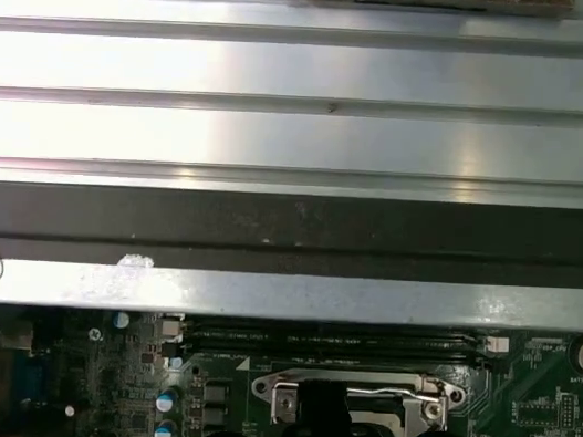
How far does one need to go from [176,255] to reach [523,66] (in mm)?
250

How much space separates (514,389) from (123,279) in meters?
0.208

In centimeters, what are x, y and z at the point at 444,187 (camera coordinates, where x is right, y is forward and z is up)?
(8.4, 24.3, 1.7)

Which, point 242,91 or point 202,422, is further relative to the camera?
point 242,91

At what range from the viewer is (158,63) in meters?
0.247

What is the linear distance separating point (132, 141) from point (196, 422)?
15.2 cm

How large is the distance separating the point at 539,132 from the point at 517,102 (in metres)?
0.021

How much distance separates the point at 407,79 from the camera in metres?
0.247

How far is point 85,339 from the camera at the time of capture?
8.31 inches

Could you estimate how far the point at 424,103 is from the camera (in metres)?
0.246

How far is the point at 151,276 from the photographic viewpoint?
67 millimetres

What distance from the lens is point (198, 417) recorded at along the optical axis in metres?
0.207

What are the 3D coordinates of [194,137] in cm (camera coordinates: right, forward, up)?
(-5.4, 24.5, 4.5)

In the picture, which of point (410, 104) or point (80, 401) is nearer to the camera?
point (80, 401)

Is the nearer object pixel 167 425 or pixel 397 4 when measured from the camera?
pixel 167 425

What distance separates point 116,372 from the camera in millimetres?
210

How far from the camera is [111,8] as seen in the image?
24.8cm

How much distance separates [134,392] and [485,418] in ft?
0.557

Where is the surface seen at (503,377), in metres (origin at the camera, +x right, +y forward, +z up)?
(0.103, 0.208, -0.077)

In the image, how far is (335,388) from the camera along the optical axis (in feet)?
0.442

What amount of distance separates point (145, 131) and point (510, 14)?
21.5 cm
